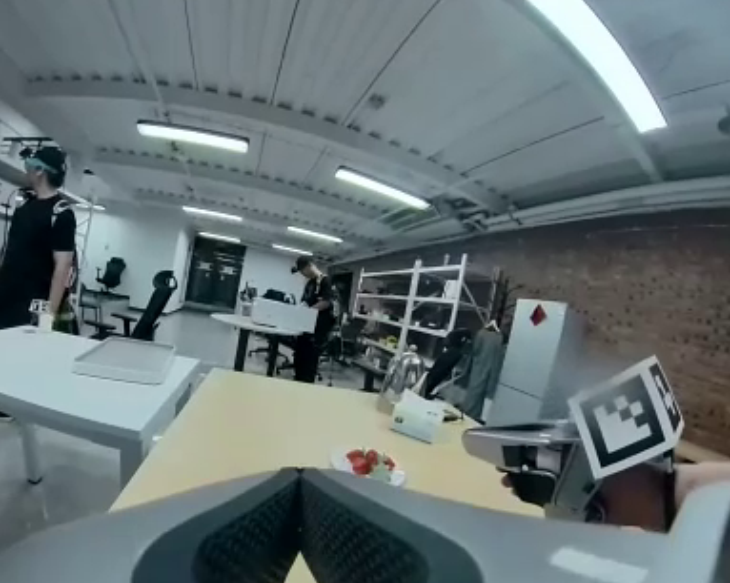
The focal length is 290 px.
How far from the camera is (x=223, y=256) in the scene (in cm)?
476.5

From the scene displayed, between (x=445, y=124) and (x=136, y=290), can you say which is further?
(x=136, y=290)

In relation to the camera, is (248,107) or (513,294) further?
(513,294)

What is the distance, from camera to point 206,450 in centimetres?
41.8

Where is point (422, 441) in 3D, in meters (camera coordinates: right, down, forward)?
(0.173, 0.406, 0.743)

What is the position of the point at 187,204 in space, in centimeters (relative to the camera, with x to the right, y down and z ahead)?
(-305.7, -166.1, 446.4)

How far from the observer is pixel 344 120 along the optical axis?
2727mm

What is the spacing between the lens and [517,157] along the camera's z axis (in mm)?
2829

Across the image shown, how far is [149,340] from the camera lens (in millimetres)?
1746

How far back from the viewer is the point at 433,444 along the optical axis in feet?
2.400

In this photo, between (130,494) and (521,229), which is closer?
(130,494)

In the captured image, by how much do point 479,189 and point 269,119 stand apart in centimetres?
250.2

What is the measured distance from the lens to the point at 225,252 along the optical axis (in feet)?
15.707

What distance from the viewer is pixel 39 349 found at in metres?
0.514

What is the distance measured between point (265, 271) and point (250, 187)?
1.576 meters

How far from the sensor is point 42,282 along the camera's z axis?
79.8cm

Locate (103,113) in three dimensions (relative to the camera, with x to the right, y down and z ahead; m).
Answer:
(-2.840, -2.266, 2.272)

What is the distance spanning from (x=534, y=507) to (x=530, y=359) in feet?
7.698

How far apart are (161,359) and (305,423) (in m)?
0.547

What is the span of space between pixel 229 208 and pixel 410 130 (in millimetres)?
3455

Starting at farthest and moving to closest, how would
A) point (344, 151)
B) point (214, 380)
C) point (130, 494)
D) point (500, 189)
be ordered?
point (500, 189)
point (344, 151)
point (214, 380)
point (130, 494)

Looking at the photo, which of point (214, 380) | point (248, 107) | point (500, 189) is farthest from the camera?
point (500, 189)

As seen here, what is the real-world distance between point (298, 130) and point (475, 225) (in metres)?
2.547
